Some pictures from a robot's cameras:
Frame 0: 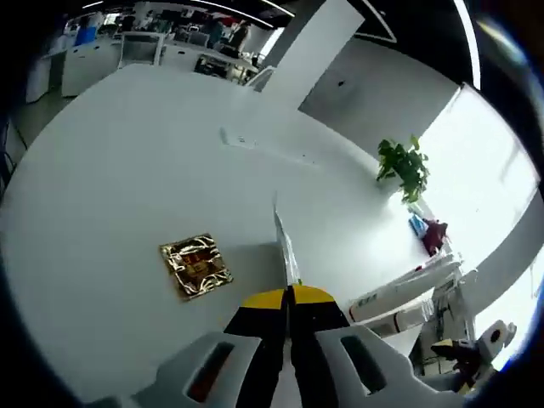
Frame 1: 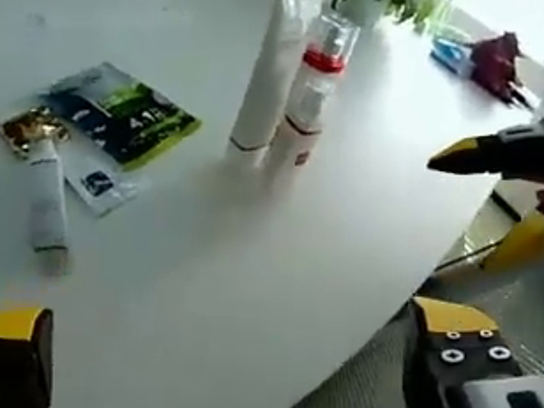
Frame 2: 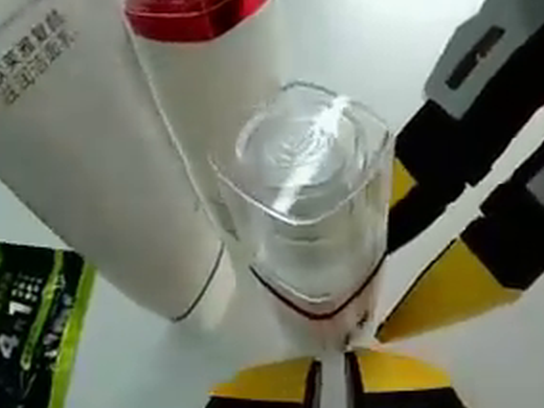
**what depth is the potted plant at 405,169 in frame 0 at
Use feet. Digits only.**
2.4

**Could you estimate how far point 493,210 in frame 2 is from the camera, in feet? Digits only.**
0.3

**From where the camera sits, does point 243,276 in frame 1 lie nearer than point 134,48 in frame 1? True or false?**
True.

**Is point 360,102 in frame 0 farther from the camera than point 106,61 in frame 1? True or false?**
True.

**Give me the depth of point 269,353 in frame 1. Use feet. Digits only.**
0.8

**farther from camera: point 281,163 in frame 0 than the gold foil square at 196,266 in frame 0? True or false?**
True.

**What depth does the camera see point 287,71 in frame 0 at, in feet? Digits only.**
7.0

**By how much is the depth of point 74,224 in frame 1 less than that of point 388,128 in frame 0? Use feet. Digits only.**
6.0

